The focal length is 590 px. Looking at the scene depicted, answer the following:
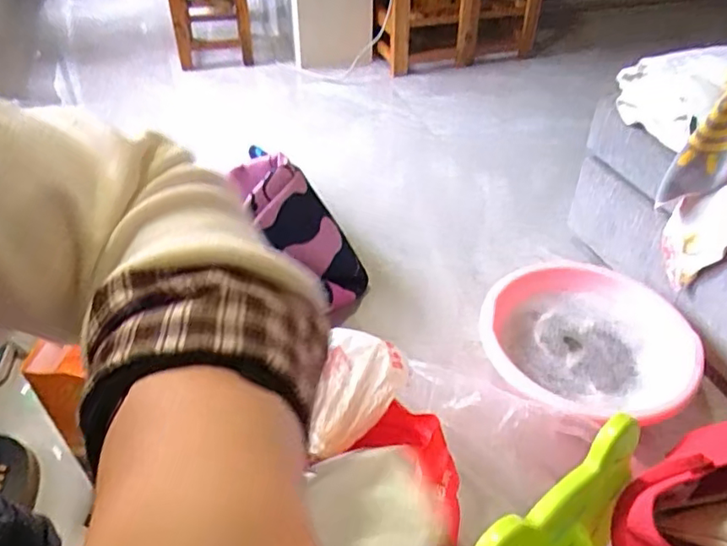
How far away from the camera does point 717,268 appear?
114.5 cm

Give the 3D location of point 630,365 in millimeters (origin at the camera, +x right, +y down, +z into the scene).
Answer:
(521, 180, 1146)

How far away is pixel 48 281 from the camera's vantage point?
225 millimetres

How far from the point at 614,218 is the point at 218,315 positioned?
4.588ft

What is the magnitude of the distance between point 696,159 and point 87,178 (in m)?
1.170

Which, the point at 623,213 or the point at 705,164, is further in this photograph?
the point at 623,213

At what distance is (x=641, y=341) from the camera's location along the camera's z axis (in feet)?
3.935

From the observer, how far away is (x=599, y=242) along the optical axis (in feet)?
4.875

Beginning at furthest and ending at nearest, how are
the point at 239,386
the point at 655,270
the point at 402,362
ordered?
1. the point at 655,270
2. the point at 402,362
3. the point at 239,386

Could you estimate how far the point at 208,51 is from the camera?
2.693m

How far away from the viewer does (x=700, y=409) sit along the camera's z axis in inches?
46.17

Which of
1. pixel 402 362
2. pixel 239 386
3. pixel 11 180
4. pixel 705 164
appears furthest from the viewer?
pixel 705 164

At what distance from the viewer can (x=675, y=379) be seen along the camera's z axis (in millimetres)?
1114

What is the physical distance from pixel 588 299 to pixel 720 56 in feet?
2.307

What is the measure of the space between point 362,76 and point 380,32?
17.7cm

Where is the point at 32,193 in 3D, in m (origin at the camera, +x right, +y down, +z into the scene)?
(-0.120, -0.029, 0.216)

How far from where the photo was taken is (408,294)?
150.0cm

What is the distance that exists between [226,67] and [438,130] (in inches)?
41.08

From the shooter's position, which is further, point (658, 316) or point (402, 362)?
point (658, 316)

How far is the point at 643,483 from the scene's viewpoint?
2.058 feet

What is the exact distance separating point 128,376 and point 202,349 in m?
0.022

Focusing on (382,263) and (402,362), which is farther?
(382,263)

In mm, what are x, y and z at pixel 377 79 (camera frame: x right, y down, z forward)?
(56, -746, 2258)
